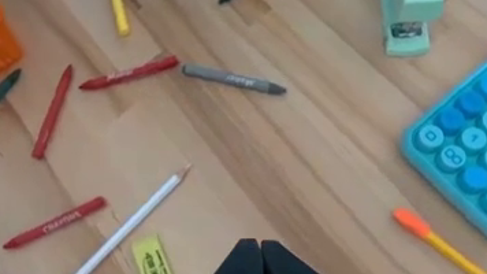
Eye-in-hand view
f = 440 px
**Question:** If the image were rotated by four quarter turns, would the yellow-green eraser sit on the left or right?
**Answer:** left

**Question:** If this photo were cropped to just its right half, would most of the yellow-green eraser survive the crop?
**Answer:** no

